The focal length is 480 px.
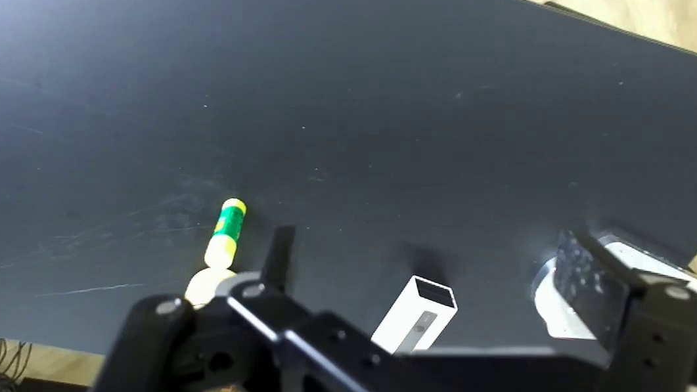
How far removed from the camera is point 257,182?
0.636m

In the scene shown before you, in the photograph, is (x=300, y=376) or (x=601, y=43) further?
(x=601, y=43)

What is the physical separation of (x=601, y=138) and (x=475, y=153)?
0.162m

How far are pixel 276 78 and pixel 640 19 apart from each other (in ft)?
4.239

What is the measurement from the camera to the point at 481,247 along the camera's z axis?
712 millimetres

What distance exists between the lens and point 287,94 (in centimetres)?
57.5

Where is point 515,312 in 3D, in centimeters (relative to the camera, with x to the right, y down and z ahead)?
(26.9, 18.8, 78.6)

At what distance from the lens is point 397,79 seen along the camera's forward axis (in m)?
0.572

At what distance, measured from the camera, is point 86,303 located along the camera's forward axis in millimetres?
734

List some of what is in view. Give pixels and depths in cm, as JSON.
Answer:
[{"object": "mug", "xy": [202, 286], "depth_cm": 66.3}]

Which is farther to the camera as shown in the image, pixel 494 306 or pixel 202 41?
pixel 494 306

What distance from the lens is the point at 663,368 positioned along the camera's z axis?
85mm

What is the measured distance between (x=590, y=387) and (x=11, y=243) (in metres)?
0.782

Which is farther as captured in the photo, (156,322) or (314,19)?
(314,19)

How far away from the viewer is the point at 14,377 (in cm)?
190.9

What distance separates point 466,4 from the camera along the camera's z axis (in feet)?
1.742

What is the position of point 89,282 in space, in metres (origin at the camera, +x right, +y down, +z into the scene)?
(-0.386, 0.129, 0.713)

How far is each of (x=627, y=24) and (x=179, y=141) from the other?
4.455 ft
